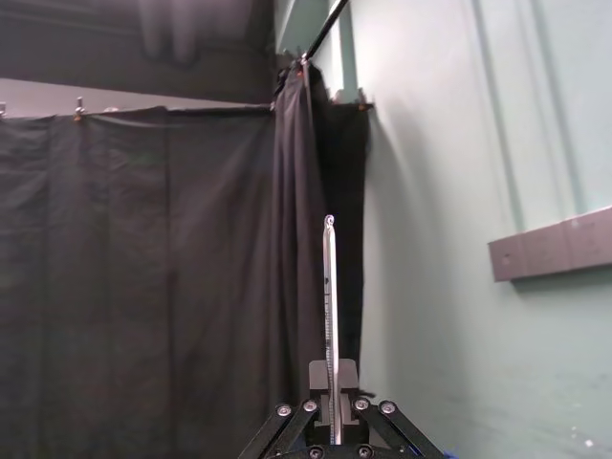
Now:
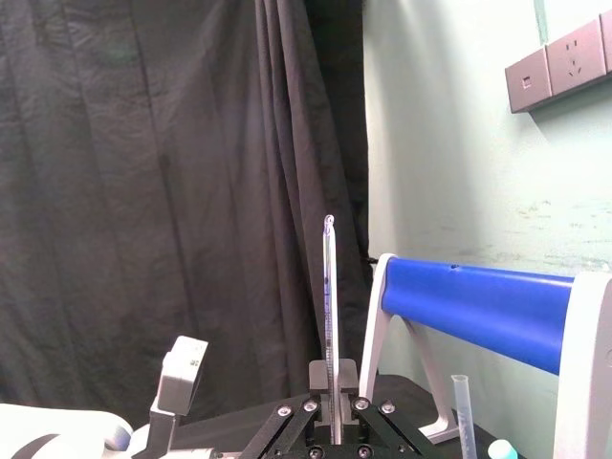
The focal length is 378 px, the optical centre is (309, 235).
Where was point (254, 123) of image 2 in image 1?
[261, 251]
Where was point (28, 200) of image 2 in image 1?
[32, 302]
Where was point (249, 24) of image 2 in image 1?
[266, 165]
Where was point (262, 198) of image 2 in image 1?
[261, 322]
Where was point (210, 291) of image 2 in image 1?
[196, 412]
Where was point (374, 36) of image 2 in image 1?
[375, 183]
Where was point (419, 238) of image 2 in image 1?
[409, 375]
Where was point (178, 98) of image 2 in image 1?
[194, 222]
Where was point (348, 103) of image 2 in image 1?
[348, 240]
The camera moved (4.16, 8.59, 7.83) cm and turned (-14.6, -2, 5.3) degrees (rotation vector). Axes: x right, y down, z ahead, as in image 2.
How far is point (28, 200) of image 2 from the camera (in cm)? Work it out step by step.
In image 1: (32, 302)
Lens distortion: small
Corrected for the turn = (32, 302) rotated by (14.6, 2, -5.3) degrees = (60, 228)
Disparity in x = 60 - 28 = 32 px
Pixels from centre = 60 - 309 = -249 px
Depth = (focal length * move right - pixels from centre * move ahead) / disparity = (378 * 4.16 - (-249) * 7.83) / 32 = (1572.48 - (-1949.67)) / 32 = 3522.15 / 32 = 110.1 cm
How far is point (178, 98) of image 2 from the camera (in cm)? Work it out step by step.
In image 1: (194, 222)
Lens distortion: small
Corrected for the turn = (194, 222) rotated by (14.6, 2, -5.3) degrees = (199, 134)
Disparity in y = 134 - 98 = 36 px
Pixels from centre = 134 - 235 = -101 px
Depth = (focal length * move down - pixels from centre * move ahead) / disparity = (378 * 8.59 - (-101) * 7.83) / 36 = (3247.02 - (-790.83)) / 36 = 4037.85 / 36 = 112.2 cm
